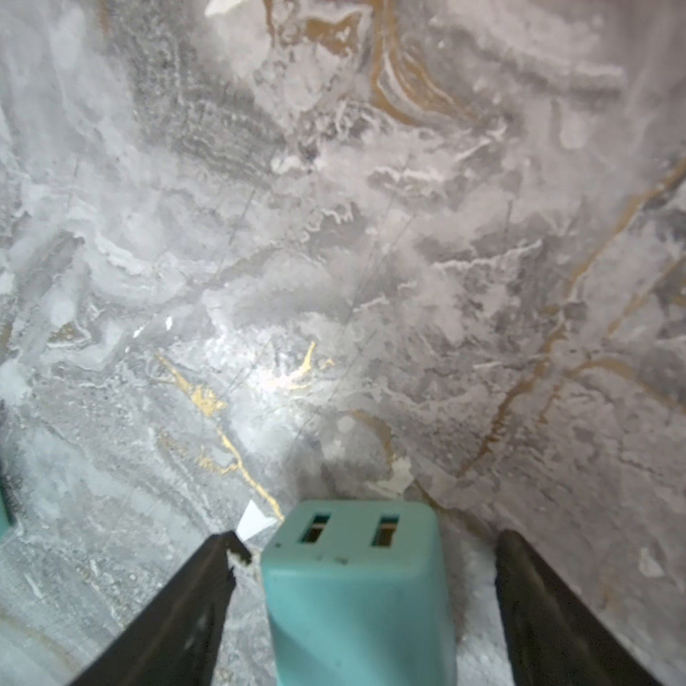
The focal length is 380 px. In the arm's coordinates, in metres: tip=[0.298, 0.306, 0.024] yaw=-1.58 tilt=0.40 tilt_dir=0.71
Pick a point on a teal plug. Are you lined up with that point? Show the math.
Teal plug: at (355, 593)
Where the gripper would land: (372, 558)
Offset right in the image ≈ 0.000 m
Offset up in the image ≈ 0.004 m
Image right, in the arm's axes = (cos(yaw), sin(yaw)) = (cos(-1.58), sin(-1.58)) = (-0.009, -1.000)
Image up, in the arm's axes = (-sin(yaw), cos(yaw)) = (1.000, -0.009)
Move = offset right × image right + offset up × image up = 0.000 × (-0.009, -1.000) + 0.004 × (1.000, -0.009) = (0.004, 0.000) m
Target = tip + move = (0.298, 0.306) + (0.004, 0.000) = (0.302, 0.306) m
Distance to move = √(0.004² + 0.000²) = 0.004 m
Lined up (within 0.02 m)? 0.004 < 0.02, so yes
